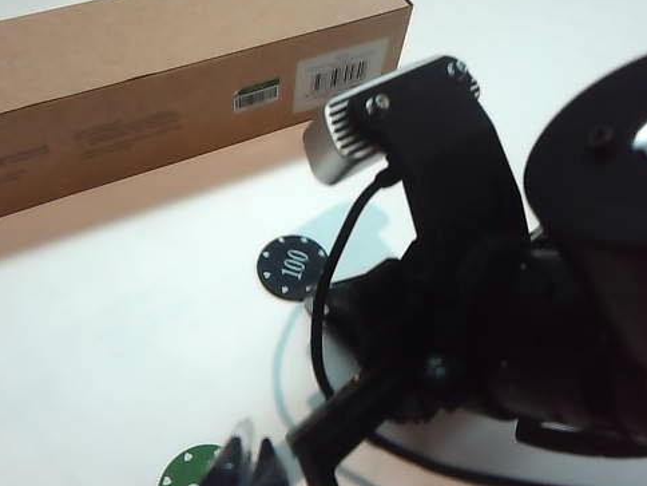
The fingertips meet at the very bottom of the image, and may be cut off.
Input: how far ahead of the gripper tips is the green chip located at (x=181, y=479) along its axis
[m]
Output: 0.104 metres
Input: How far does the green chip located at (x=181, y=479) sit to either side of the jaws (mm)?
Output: 44 millimetres to the left
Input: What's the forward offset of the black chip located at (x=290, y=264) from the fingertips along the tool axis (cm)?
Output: 20.1 centimetres
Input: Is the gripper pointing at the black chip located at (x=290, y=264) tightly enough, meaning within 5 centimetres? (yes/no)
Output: no
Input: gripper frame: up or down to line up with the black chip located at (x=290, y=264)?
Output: down
